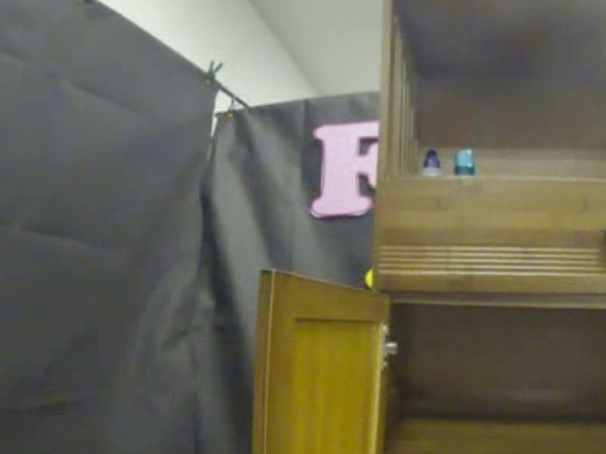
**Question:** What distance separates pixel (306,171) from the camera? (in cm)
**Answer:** 159.4cm.

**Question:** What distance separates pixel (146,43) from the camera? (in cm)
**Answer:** 158.9cm.

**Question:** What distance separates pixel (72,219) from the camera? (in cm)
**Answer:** 124.5cm.

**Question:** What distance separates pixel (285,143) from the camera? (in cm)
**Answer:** 164.6cm.

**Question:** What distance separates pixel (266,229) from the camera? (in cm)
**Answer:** 155.5cm.

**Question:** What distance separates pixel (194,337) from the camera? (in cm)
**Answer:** 146.9cm.

